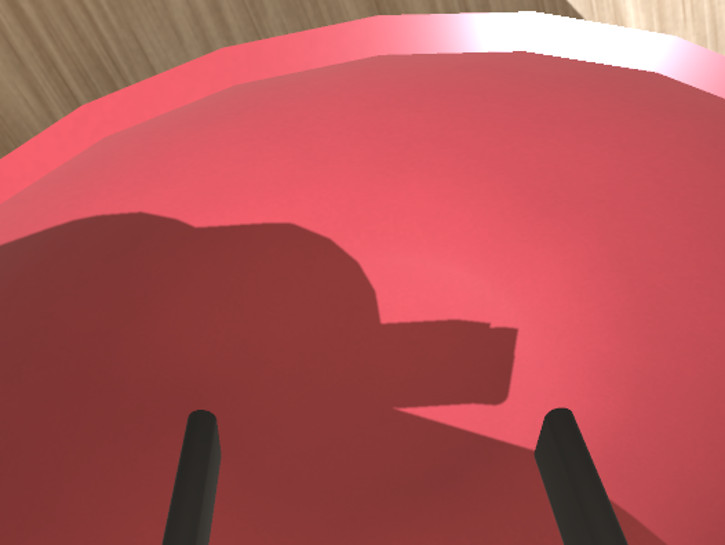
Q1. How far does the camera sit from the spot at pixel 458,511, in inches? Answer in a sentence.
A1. Looking through the camera, the spot at pixel 458,511 is about 5.3 inches away.

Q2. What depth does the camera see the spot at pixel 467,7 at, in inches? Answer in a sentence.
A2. From the viewpoint of this photo, the spot at pixel 467,7 is 3.4 inches away.

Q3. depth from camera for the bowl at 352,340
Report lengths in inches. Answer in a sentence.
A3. Measured from the camera, the bowl at 352,340 is 4.2 inches away.

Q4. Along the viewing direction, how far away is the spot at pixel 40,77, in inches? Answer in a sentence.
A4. The range from the camera to the spot at pixel 40,77 is 3.3 inches.

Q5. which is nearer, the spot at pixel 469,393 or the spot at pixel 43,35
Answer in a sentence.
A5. Depth-wise, of the spot at pixel 469,393 and the spot at pixel 43,35, the nearer is the spot at pixel 43,35.

